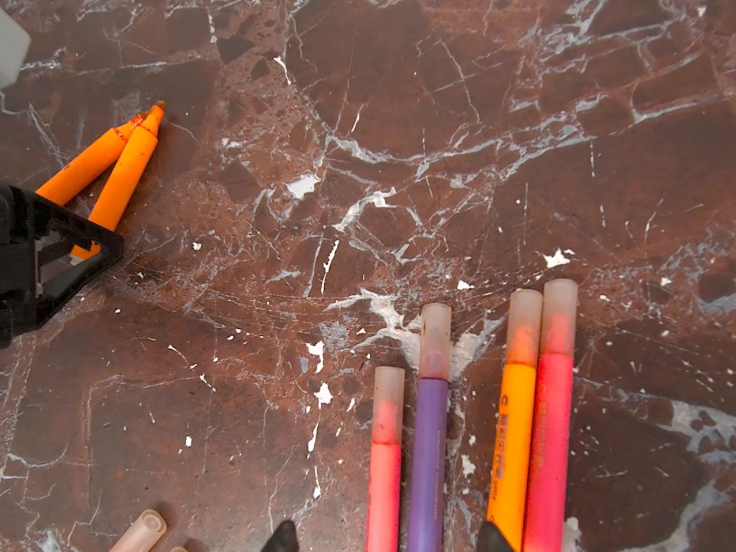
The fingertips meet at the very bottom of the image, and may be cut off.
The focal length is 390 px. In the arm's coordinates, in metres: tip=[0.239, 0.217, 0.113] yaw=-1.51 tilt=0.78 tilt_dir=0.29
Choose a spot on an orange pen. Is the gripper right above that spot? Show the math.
Orange pen: at (98, 156)
Going straight down, the gripper lands at: (422, 491)
Error right in the picture ≈ -0.220 m
Error up in the picture ≈ 0.202 m
Picture right, in the arm's axes = (cos(yaw), sin(yaw)) = (cos(-1.51), sin(-1.51)) = (0.061, -0.998)
Picture up, in the arm's axes = (-sin(yaw), cos(yaw)) = (0.998, 0.061)
Move = error right × picture right + error up × picture up = -0.220 × (0.061, -0.998) + 0.202 × (0.998, 0.061) = (0.188, 0.232) m
Target = tip + move = (0.239, 0.217) + (0.188, 0.232) = (0.427, 0.449) m
Distance to move = √(0.188² + 0.232²) = 0.299 m
Lined up (within 0.02 m)? 0.299 ≥ 0.02, so no
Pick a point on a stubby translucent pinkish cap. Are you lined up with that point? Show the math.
Stubby translucent pinkish cap: at (559, 293)
Going straight down, the gripper lands at: (422, 491)
Error right in the picture ≈ 0.070 m
Error up in the picture ≈ 0.085 m
Picture right, in the arm's axes = (cos(yaw), sin(yaw)) = (cos(-1.51), sin(-1.51)) = (0.061, -0.998)
Picture up, in the arm's axes = (-sin(yaw), cos(yaw)) = (0.998, 0.061)
Move = error right × picture right + error up × picture up = 0.070 × (0.061, -0.998) + 0.085 × (0.998, 0.061) = (0.089, -0.065) m
Target = tip + move = (0.239, 0.217) + (0.089, -0.065) = (0.328, 0.152) m
Distance to move = √(0.089² + (-0.065)²) = 0.110 m
Lined up (within 0.02 m)? 0.110 ≥ 0.02, so no
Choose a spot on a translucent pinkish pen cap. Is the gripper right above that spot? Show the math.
Translucent pinkish pen cap: at (144, 533)
Going straight down, the gripper lands at: (422, 491)
Error right in the picture ≈ -0.147 m
Error up in the picture ≈ -0.022 m
Picture right, in the arm's axes = (cos(yaw), sin(yaw)) = (cos(-1.51), sin(-1.51)) = (0.061, -0.998)
Picture up, in the arm's axes = (-sin(yaw), cos(yaw)) = (0.998, 0.061)
Move = error right × picture right + error up × picture up = -0.147 × (0.061, -0.998) + (-0.022) × (0.998, 0.061) = (-0.031, 0.145) m
Target = tip + move = (0.239, 0.217) + (-0.031, 0.145) = (0.208, 0.362) m
Distance to move = √((-0.031)² + 0.145²) = 0.148 m
Lined up (within 0.02 m)? 0.148 ≥ 0.02, so no
